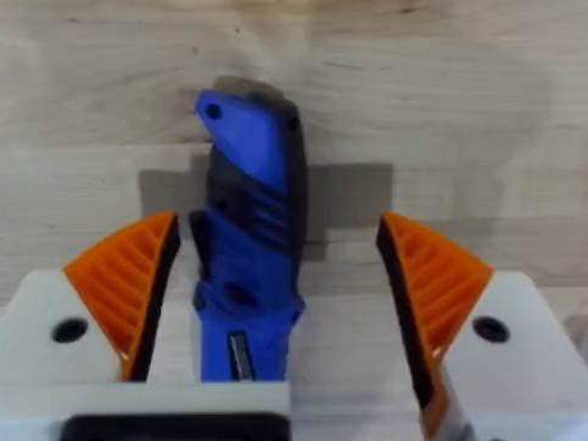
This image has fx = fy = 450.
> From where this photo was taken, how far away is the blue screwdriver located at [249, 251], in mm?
184 mm.
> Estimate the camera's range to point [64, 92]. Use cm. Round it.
19 cm.
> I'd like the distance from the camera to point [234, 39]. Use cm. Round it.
19 cm.
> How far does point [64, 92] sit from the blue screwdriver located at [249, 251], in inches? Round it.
4 in.
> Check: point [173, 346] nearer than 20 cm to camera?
No.
